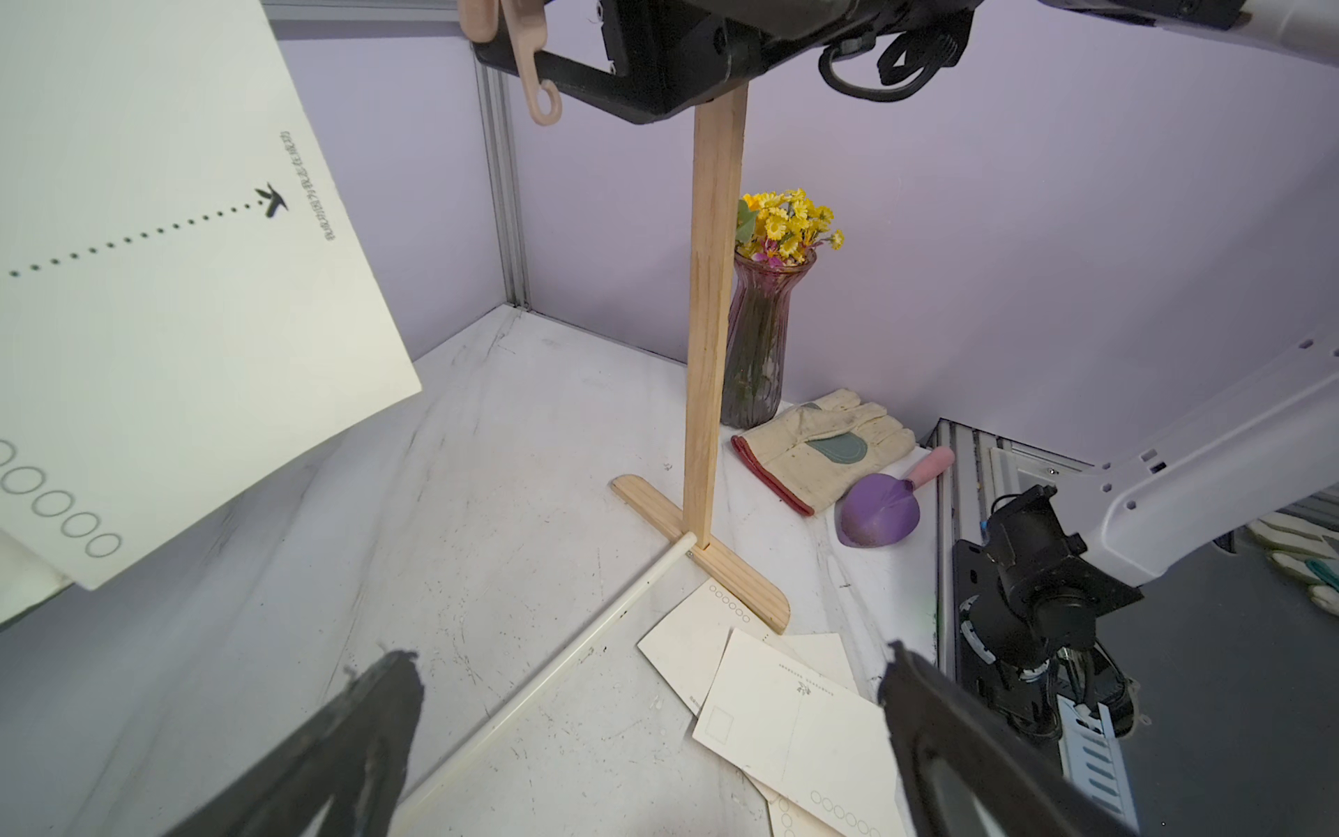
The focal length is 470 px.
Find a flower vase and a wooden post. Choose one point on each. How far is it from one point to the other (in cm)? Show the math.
Flower vase: pixel (760, 306), depth: about 54.4 cm
Wooden post: pixel (718, 120), depth: about 25.7 cm
Offset across the image: about 9.2 cm
Depth offset = 54.4 - 25.7 = 28.7 cm
Straight-line distance = sqrt(offset across the image^2 + depth offset^2) = sqrt(9.2^2 + 28.7^2) = 30.1 cm
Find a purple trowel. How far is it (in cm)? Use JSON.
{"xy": [876, 510], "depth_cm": 51.4}
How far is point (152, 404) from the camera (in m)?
0.131
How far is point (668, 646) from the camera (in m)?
0.407
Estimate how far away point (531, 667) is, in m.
0.389
